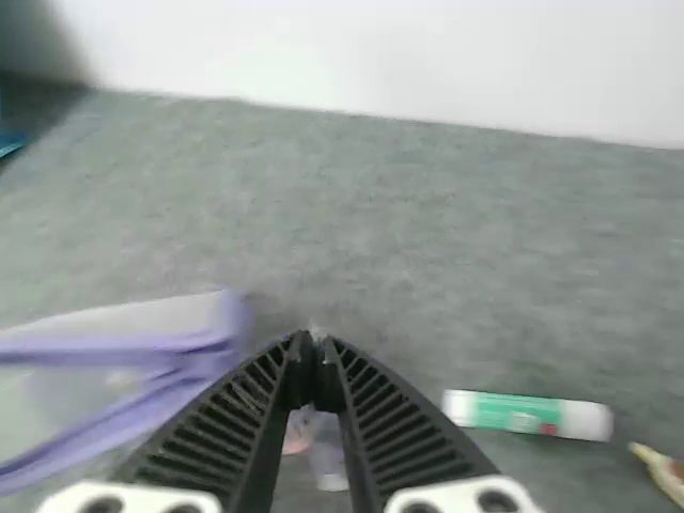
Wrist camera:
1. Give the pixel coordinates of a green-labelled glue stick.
[528, 415]
